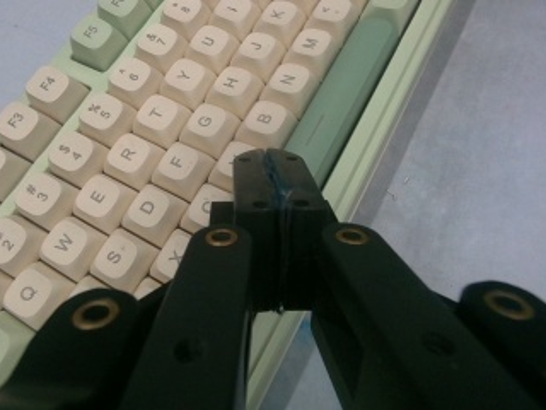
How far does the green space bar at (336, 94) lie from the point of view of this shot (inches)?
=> 5.3
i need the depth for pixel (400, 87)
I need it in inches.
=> 5.6
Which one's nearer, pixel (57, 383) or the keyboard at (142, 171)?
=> pixel (57, 383)
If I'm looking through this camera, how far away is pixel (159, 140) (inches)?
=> 5.3
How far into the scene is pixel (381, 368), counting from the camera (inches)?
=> 2.2
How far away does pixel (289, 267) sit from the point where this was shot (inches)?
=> 3.4
